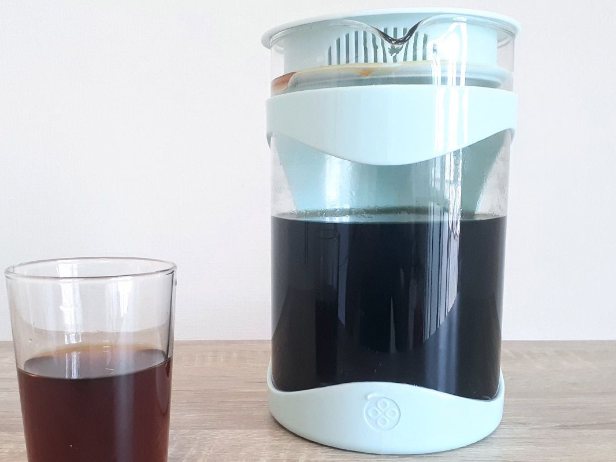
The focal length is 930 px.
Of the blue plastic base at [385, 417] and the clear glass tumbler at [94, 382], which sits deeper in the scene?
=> blue plastic base
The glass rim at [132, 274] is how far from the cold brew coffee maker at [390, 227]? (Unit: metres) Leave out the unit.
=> 0.132
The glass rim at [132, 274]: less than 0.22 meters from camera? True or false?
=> False
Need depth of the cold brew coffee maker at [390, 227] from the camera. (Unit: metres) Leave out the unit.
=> 0.453
